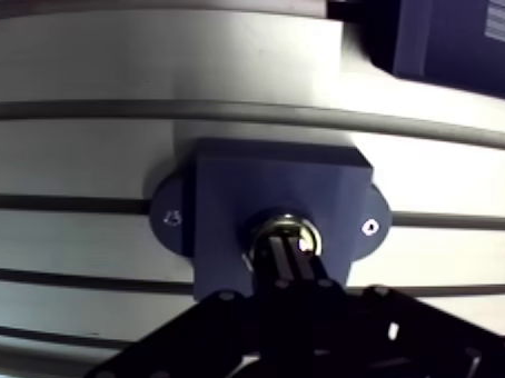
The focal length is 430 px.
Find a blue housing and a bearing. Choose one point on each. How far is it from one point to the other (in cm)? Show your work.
Blue housing: pixel (278, 183), depth ~ 17.6 cm
Bearing: pixel (281, 219), depth ~ 17.7 cm
Difference in the image plane ~ 1.5 cm
Depth difference = 17.7 - 17.6 = 0.1 cm
Distance = sqrt(difference in the image plane**2 + depth difference**2) = sqrt(1.5**2 + 0.1**2) = 1.5 cm
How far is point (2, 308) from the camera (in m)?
0.249
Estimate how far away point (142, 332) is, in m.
0.252
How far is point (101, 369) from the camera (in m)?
0.097
